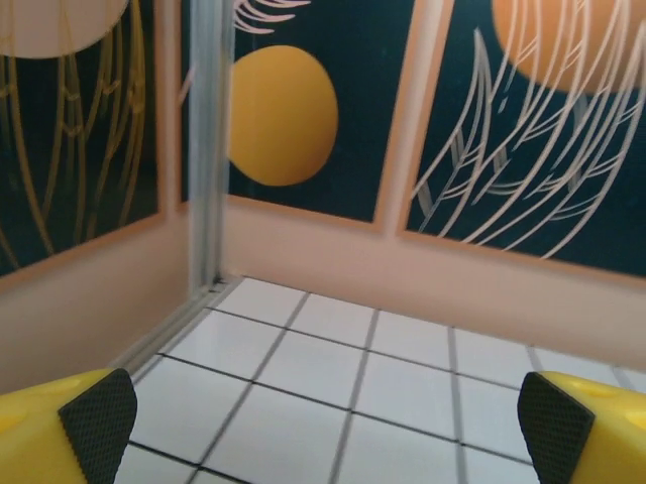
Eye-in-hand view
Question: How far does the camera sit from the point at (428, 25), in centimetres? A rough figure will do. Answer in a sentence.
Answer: The estimated depth of the point at (428, 25) from the camera is 45 centimetres.

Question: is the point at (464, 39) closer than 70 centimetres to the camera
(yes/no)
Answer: yes

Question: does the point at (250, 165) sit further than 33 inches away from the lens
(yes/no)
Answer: no

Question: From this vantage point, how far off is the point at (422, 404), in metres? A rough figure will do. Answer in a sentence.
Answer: The depth of the point at (422, 404) is 0.39 metres.

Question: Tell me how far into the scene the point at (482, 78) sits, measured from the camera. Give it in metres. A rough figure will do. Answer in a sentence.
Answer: In camera coordinates, the point at (482, 78) has a depth of 0.45 metres.

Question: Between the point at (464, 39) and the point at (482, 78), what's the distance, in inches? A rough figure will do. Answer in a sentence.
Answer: The distance separating the point at (464, 39) and the point at (482, 78) is roughly 2 inches.

